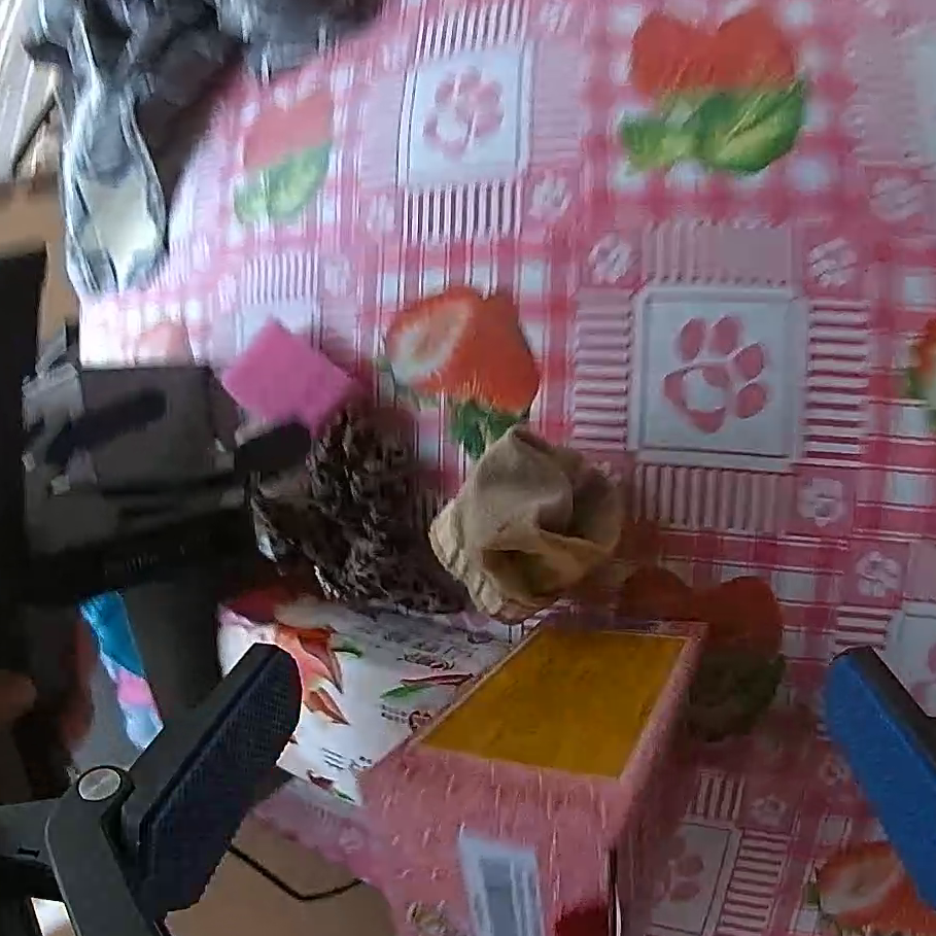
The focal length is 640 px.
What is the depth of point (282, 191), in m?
0.316
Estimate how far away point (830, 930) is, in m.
0.237
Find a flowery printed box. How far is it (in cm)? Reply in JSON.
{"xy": [348, 681], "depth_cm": 26.4}
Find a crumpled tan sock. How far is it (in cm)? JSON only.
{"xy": [533, 531], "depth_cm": 22.8}
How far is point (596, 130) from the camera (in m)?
0.252
